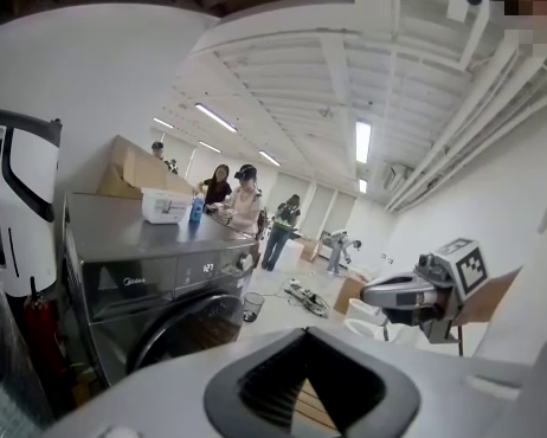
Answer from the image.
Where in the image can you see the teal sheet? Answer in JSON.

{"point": null}

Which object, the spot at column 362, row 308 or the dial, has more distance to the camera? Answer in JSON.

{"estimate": "spot at column 362, row 308"}

